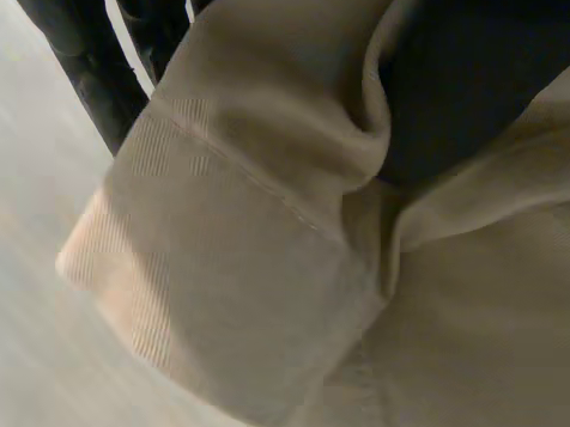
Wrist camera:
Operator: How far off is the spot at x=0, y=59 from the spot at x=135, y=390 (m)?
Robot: Looks like 0.388m.
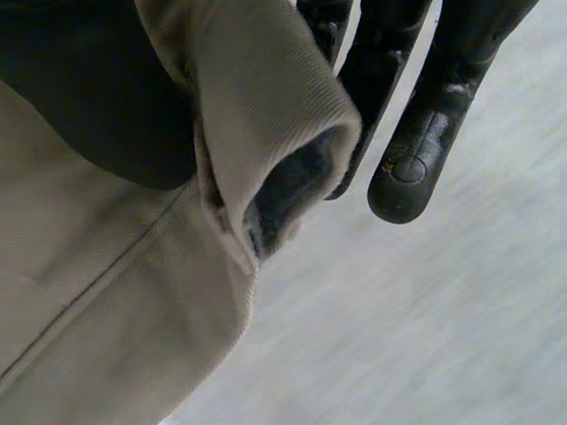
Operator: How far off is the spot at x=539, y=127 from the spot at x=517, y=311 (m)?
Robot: Looks like 0.243m.
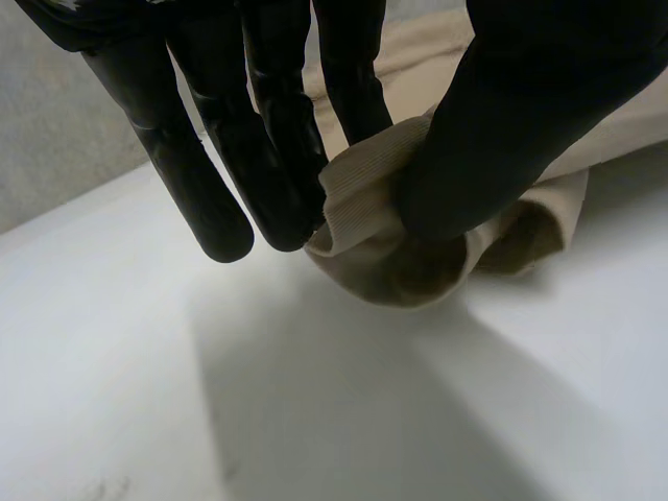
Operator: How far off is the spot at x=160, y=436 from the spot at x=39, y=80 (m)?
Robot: Looks like 0.584m.
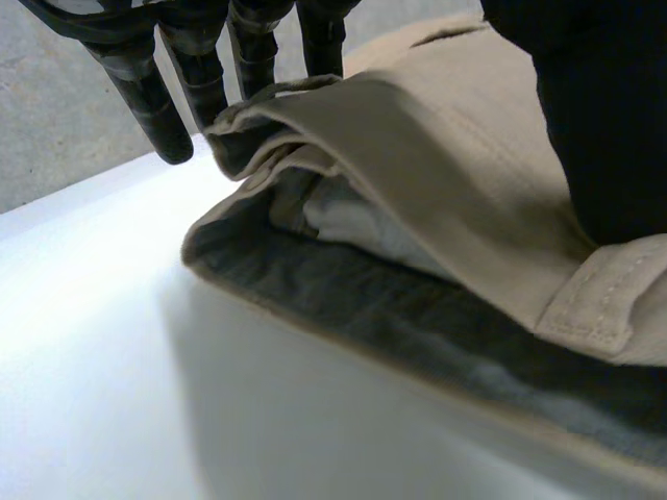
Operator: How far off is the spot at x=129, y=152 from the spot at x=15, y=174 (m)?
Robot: Looks like 0.129m.
